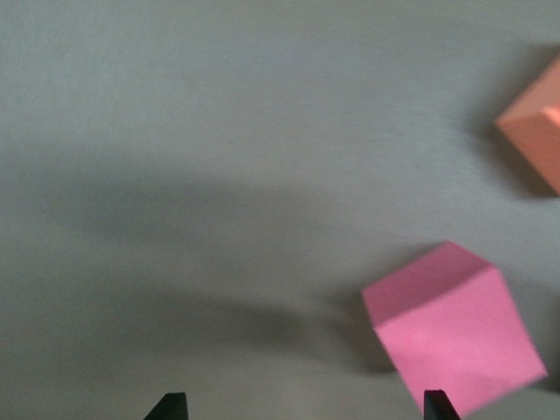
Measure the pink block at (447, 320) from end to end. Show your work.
True size ≈ 7.9 cm
Edge pixels: (417, 260), (487, 401)
Apparent size = √((487 − 417)² + (401 − 260)²) = 157 px
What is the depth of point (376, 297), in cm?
21.1
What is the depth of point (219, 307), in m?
0.236
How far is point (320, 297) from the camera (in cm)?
23.6
